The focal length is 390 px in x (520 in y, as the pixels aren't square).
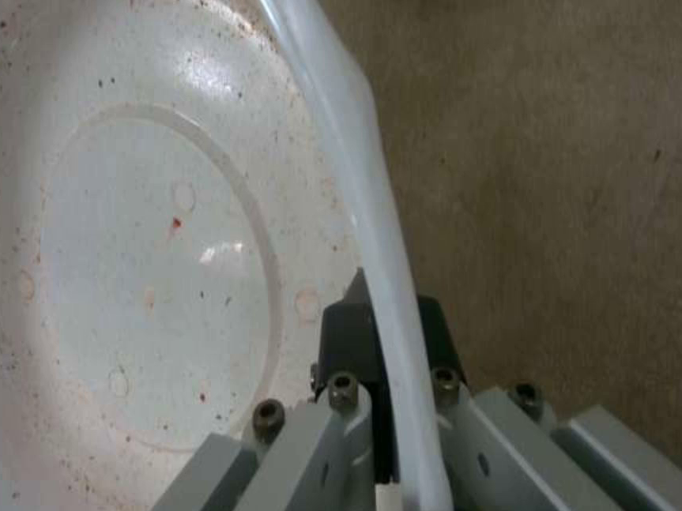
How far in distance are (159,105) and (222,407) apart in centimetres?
9.9

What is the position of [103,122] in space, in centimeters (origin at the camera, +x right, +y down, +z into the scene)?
(-10.0, -4.2, 16.3)

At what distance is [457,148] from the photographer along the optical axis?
666 mm

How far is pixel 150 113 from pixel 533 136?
0.61 metres

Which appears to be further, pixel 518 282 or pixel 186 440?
pixel 518 282

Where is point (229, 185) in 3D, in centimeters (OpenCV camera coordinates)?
(-4.5, -2.1, 15.8)

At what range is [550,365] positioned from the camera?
0.68 m

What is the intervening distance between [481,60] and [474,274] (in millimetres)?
275

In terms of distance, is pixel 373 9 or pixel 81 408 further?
pixel 373 9

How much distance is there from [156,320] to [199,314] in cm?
2.0

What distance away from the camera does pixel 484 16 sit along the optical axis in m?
0.61

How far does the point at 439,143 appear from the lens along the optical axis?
0.67m

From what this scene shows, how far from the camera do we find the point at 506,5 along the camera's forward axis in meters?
0.59

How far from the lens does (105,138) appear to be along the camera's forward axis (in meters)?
0.16

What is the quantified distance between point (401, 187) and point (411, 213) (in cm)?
4.0

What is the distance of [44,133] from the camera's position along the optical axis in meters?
0.17

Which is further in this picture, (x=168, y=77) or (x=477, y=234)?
(x=477, y=234)

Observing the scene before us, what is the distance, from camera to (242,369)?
6.57 inches

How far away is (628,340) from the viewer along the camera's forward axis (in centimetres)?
62.1

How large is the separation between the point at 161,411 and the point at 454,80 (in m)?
0.61

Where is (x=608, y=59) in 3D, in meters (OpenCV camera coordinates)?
(0.392, -0.215, 0.560)
